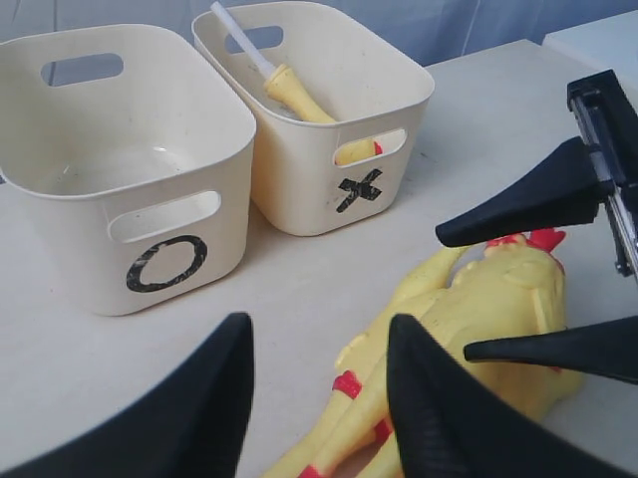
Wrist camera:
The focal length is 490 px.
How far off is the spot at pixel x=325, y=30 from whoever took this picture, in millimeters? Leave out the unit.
606

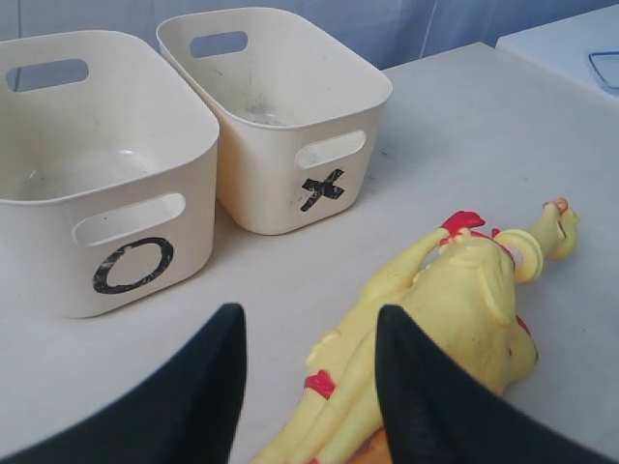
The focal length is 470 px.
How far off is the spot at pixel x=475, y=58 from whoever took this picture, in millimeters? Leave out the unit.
912

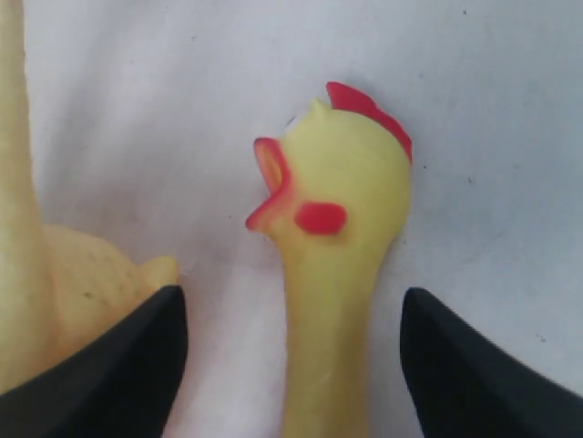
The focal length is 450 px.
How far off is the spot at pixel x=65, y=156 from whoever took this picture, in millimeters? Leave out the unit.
196

